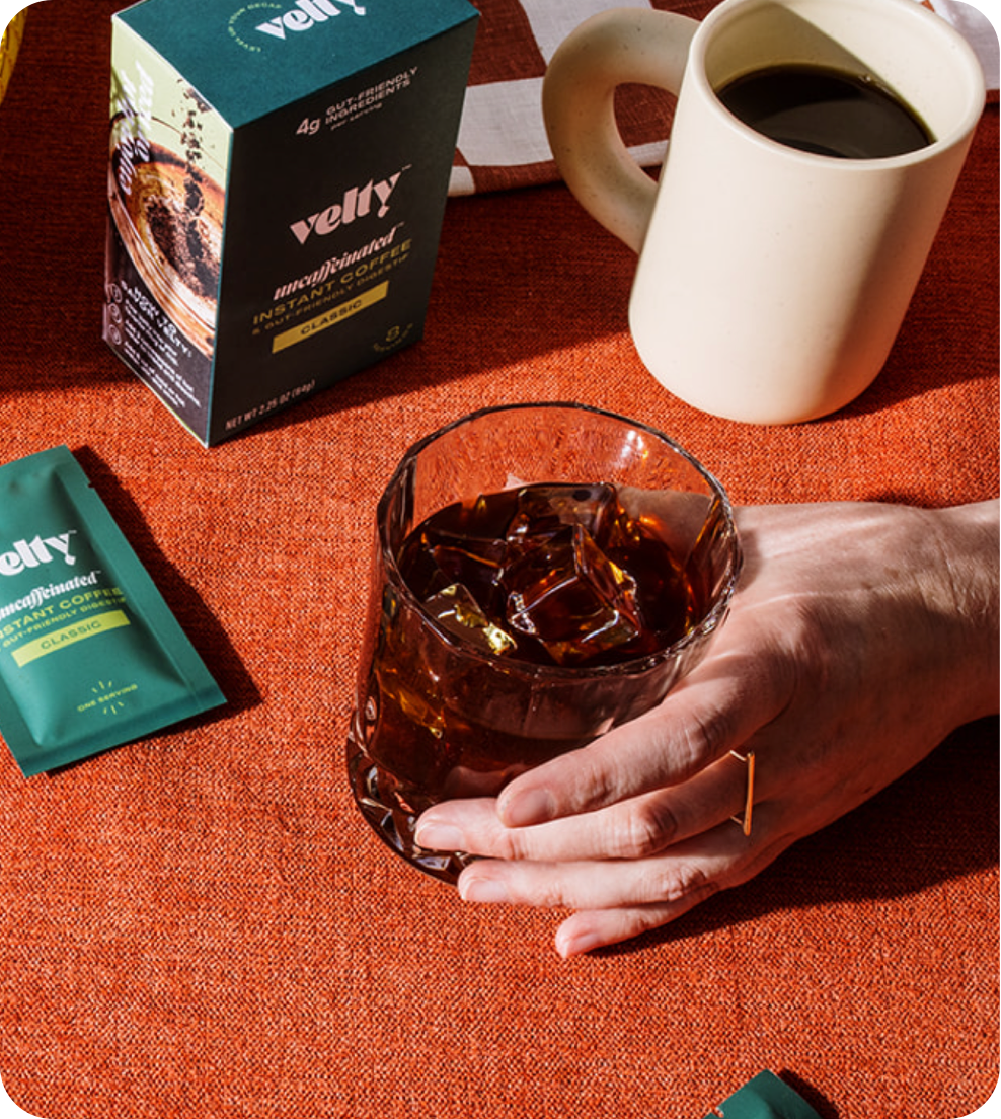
Jaw opening for the glass tumbler located at column 494, row 691?
A) 275 millimetres
B) 145 millimetres
C) 76 millimetres
-> C
The ice cube located at column 569, row 595 length?
A) 36 millimetres
B) 54 millimetres
-> A
Let me know whether the ice cube located at column 569, row 595 exceeds 10 millimetres in width.
A) Yes
B) No
-> A
What depth would a depth sensor at the camera report for the mug handle located at column 594, row 108?
A) 535 millimetres
B) 296 millimetres
-> A
What's the distance between the ice cube located at column 569, row 595 and the mug handle located at column 594, row 108?
A) 310 millimetres
B) 161 millimetres
C) 84 millimetres
D) 43 millimetres
-> B
What size is the glass tumbler located at column 494, row 691 along its longest edge?
A) 416 millimetres
B) 111 millimetres
C) 215 millimetres
-> B
need width of the mug handle located at column 594, row 108
A) 37 millimetres
B) 71 millimetres
C) 19 millimetres
D) 10 millimetres
-> A
